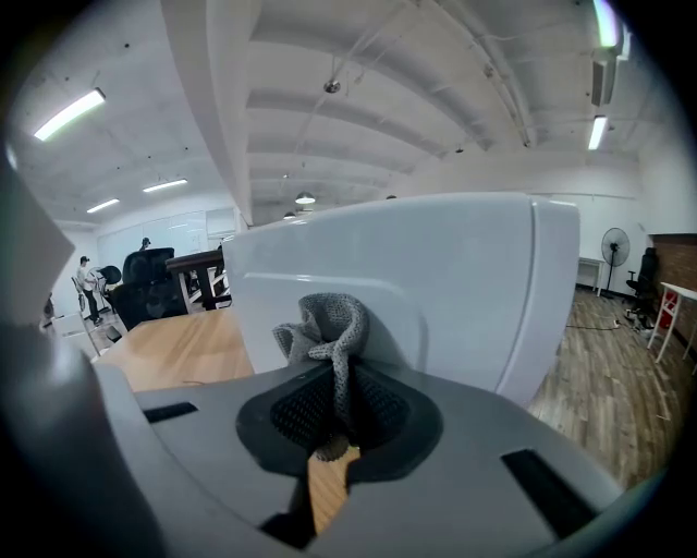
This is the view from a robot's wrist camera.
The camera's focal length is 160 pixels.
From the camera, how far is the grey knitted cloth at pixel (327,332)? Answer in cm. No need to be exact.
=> 11 centimetres.
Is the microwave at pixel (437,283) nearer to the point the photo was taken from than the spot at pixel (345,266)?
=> Yes.
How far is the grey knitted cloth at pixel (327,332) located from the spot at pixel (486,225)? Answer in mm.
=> 111 millimetres.
